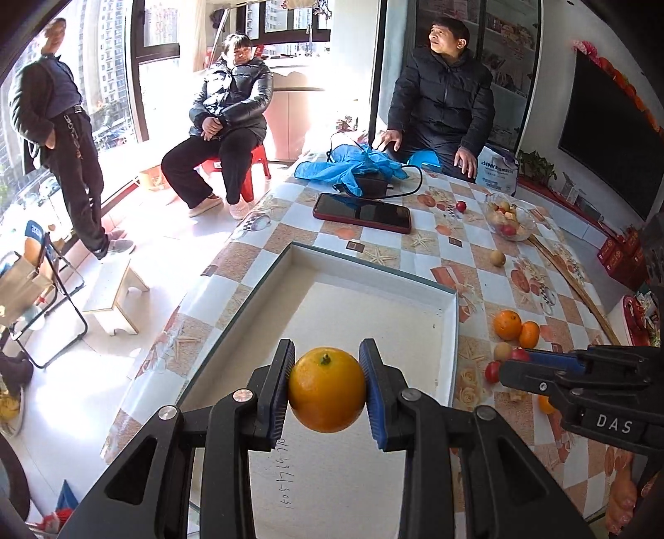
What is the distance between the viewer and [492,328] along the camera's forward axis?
0.272 m

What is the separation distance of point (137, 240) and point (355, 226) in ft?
4.639

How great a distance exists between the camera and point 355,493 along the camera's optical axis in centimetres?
15.3

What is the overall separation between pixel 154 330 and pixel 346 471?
0.963 metres

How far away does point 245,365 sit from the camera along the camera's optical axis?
227 millimetres

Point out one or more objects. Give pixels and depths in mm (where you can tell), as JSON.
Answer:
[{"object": "glass bowl", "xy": [509, 219]}, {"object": "white tray", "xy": [372, 315], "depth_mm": 277}]

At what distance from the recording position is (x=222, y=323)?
0.837 ft

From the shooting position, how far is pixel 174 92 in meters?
1.209

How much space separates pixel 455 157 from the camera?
94.0 cm

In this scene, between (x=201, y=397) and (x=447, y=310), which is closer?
(x=201, y=397)

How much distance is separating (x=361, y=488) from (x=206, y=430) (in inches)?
6.53

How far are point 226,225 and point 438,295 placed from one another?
1.260 metres

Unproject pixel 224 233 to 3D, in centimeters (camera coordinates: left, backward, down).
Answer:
(52.9, -124.6, -26.1)

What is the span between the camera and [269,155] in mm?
1747

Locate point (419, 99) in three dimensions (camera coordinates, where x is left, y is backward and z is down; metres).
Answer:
(-0.465, -0.964, -0.910)

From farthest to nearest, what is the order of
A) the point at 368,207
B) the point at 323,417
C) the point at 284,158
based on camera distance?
1. the point at 284,158
2. the point at 368,207
3. the point at 323,417

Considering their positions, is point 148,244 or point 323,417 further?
point 148,244

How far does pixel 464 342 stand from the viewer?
25.7cm
